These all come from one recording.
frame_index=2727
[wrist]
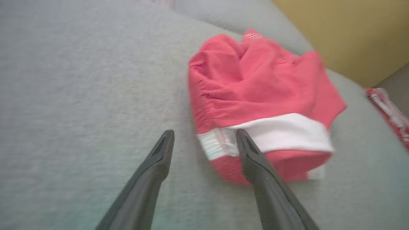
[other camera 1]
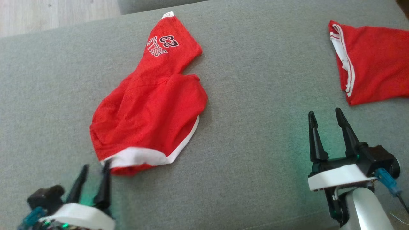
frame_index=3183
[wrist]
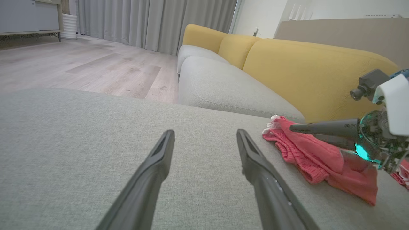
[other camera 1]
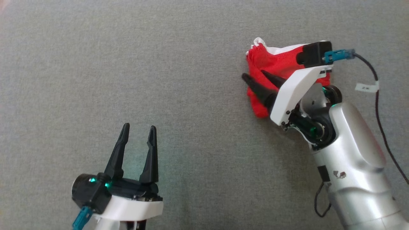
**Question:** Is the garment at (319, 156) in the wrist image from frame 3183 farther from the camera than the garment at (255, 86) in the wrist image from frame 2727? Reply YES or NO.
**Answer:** YES

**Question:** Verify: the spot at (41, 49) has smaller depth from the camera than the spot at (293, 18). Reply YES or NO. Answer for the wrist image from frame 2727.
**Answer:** YES

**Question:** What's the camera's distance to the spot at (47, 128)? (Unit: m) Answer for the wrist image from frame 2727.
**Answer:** 0.096

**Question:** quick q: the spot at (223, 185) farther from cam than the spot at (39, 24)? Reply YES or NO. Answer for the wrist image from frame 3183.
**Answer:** NO

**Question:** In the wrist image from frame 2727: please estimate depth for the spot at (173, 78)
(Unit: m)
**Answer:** 0.162

